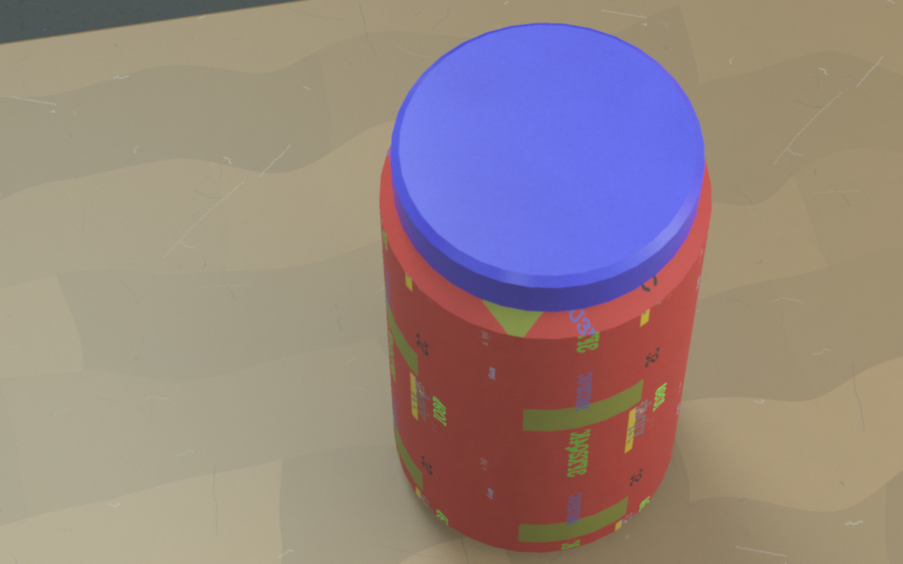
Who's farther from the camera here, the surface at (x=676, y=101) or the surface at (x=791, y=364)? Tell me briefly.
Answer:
The surface at (x=791, y=364) lies farther out.
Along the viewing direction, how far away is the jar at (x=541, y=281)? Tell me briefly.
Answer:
Somewhere near 54.6 cm.
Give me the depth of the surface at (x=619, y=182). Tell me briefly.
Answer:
Its depth is about 55.7 cm.
